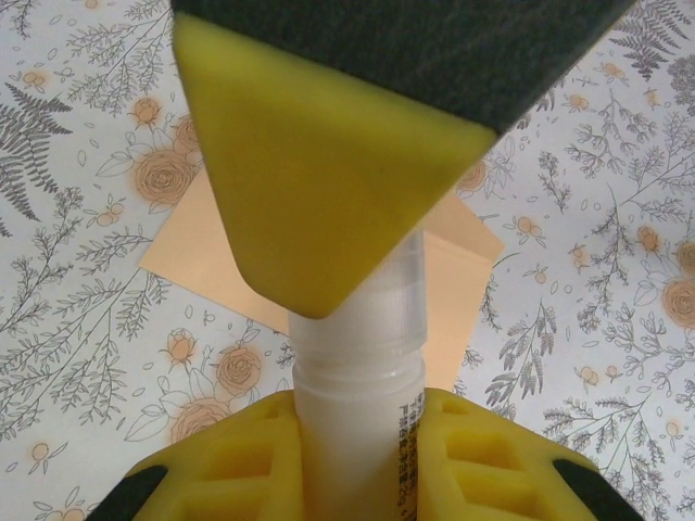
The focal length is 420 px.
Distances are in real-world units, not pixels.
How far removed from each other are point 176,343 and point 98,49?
0.767ft

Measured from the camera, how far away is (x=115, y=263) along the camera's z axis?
272mm

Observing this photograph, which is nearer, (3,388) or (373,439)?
(373,439)

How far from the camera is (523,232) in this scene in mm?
322

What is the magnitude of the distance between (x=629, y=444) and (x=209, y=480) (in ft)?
1.042

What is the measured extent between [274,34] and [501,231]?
30.4 centimetres

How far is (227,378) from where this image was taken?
0.855ft

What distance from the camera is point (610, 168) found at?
1.159 ft

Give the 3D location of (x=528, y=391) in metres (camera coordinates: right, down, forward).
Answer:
(0.120, 0.088, 0.286)

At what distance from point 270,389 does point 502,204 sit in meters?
0.217

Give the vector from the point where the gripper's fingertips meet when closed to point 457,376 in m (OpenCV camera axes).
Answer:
(0.069, 0.042, 0.188)

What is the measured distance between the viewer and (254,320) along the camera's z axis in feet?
0.892

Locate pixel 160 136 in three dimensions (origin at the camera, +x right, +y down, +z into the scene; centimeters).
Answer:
(-13.8, -9.0, 30.3)

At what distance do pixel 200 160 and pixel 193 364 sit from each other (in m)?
0.142

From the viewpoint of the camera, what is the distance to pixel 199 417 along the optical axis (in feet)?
0.826

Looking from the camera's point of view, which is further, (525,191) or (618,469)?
(525,191)

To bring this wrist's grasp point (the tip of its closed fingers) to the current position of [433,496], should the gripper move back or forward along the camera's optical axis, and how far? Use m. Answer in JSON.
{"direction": "back", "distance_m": 0.034}

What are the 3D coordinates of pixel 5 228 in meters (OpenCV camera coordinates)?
(-0.221, -0.021, 0.268)

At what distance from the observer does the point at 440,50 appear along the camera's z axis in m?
0.038

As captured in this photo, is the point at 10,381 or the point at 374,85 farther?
the point at 10,381

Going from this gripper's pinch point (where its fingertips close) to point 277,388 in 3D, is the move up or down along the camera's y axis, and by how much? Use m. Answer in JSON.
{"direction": "down", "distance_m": 0.045}

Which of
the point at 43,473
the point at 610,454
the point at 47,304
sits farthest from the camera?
the point at 610,454

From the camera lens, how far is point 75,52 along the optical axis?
31.3 cm

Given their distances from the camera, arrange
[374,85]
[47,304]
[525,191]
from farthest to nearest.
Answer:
[525,191]
[47,304]
[374,85]

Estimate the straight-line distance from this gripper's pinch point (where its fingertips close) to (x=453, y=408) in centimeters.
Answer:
2.2

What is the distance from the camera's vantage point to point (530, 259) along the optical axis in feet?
1.037

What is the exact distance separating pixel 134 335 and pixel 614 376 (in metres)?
0.326
